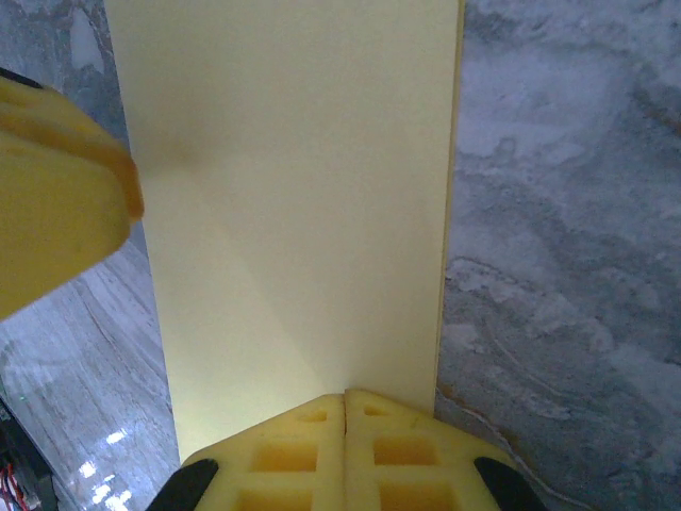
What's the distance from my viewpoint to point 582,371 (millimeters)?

around 62 mm

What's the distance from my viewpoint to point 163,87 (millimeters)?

around 108 mm

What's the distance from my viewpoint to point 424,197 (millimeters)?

around 71 mm

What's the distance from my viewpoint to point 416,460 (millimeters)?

around 73 mm

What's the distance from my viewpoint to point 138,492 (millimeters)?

around 205 mm

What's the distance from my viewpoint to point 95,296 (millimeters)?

around 175 mm

